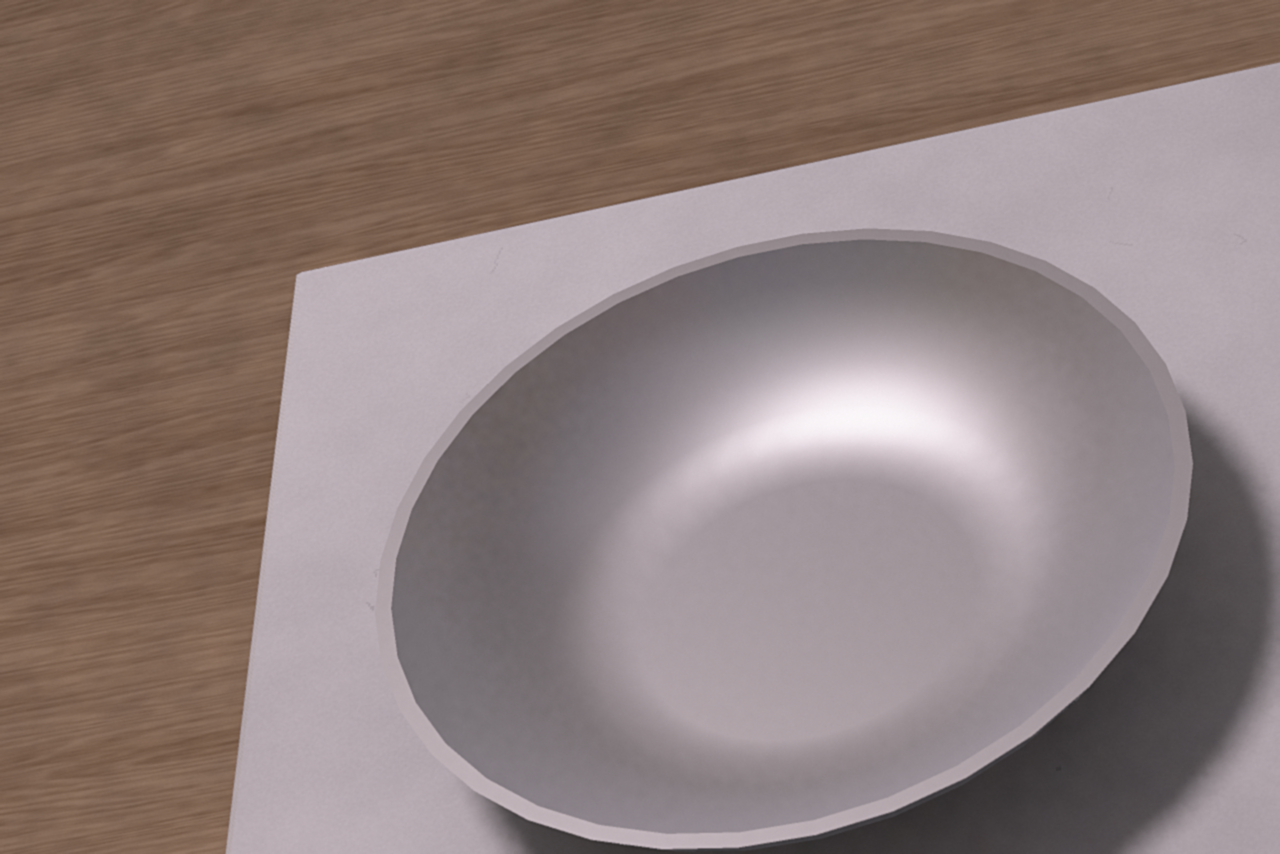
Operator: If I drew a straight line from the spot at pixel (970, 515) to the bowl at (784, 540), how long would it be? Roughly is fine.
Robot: ~3 cm
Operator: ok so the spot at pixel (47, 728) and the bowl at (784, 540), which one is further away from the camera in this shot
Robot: That's the spot at pixel (47, 728).
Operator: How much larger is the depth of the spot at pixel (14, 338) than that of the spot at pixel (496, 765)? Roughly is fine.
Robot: The spot at pixel (14, 338) is 168 cm farther back.
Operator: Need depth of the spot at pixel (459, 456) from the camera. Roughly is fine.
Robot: 62 cm from the camera.
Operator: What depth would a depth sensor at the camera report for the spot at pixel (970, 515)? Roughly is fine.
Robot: 60 cm, roughly.
